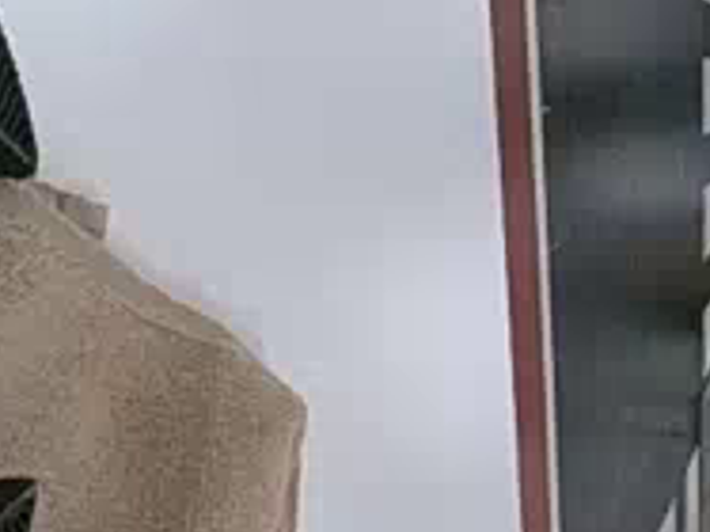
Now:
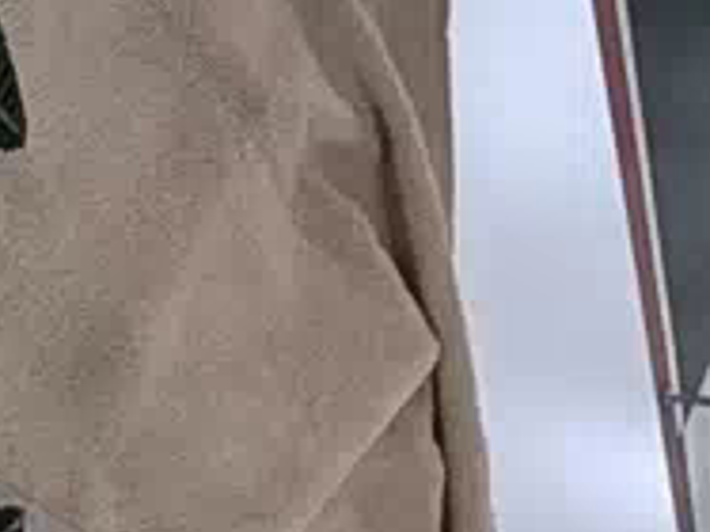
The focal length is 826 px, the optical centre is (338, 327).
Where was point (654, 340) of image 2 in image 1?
out of view
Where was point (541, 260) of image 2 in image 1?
out of view
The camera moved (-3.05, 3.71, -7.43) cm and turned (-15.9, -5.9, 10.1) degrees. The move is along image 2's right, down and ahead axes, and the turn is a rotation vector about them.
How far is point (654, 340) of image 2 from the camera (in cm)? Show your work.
Match in image 1: out of view, so can't triangulate
Estimated depth ≈ 342.2 cm
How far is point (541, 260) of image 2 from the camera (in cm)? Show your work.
Match in image 1: out of view, so can't triangulate
Estimated depth ≈ 54.2 cm
